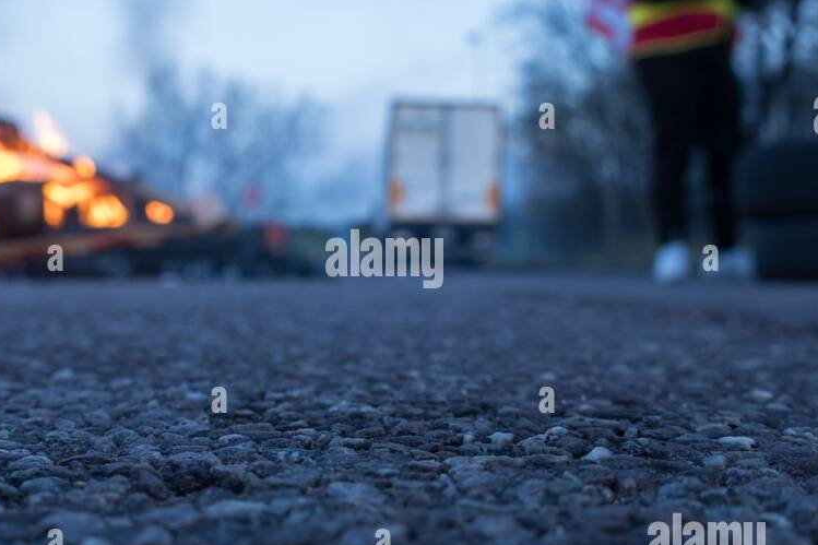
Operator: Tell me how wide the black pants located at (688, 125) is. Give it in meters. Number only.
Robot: 0.33
